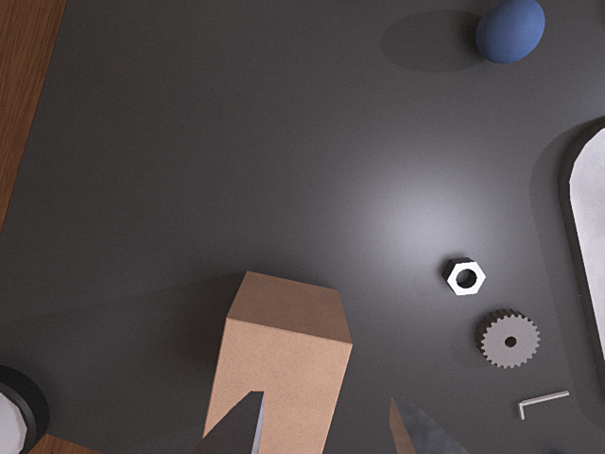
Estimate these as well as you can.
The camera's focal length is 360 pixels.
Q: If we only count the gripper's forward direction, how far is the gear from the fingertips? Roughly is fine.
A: 191mm
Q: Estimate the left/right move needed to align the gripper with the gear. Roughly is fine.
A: 164mm right
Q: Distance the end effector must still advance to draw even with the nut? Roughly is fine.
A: 184mm
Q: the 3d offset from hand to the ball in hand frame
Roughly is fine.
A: 120mm right, then 148mm up, then 151mm forward
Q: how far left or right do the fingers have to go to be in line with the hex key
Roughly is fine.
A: 197mm right
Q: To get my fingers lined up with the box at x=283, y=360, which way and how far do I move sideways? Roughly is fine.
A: 20mm left
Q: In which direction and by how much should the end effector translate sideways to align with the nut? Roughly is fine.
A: 125mm right
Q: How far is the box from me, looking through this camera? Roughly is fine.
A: 217mm
